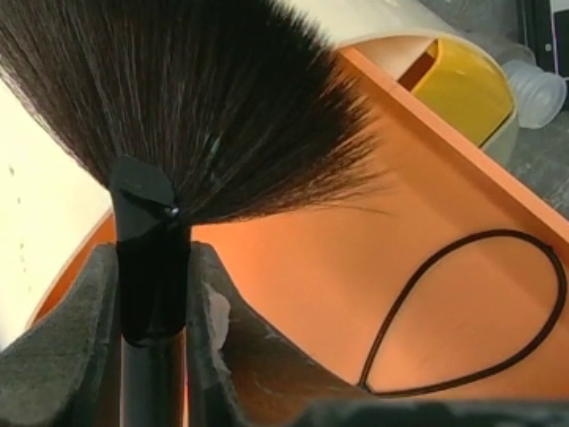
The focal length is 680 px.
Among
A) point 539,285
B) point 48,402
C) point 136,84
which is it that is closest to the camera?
point 48,402

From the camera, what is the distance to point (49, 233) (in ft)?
0.697

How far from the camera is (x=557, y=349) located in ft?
0.688

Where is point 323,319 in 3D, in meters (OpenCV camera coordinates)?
(0.012, 0.037, 0.248)

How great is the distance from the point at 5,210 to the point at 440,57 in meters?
0.158

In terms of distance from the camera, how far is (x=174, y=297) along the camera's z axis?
12.5cm

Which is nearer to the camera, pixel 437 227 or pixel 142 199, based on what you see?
pixel 142 199

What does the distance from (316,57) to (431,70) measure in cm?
14.0

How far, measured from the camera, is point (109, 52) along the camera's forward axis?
10.4cm

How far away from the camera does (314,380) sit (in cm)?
8.1

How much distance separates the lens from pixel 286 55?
4.12 inches

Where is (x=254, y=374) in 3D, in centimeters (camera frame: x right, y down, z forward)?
(-0.4, 1.8, 8.0)

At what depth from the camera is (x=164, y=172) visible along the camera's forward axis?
11.1cm

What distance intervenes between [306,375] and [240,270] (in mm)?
181

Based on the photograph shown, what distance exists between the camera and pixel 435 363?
229 millimetres

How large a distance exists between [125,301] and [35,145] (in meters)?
0.118

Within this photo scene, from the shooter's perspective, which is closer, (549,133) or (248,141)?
(248,141)

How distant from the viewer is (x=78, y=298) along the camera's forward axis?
0.104m

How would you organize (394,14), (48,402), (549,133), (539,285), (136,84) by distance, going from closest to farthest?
(48,402) → (136,84) → (539,285) → (394,14) → (549,133)

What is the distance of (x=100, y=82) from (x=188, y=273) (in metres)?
0.039

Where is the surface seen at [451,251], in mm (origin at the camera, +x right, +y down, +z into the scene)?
(50, 11, 224)

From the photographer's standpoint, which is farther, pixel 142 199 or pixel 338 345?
pixel 338 345

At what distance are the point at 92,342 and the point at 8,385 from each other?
0.016 m
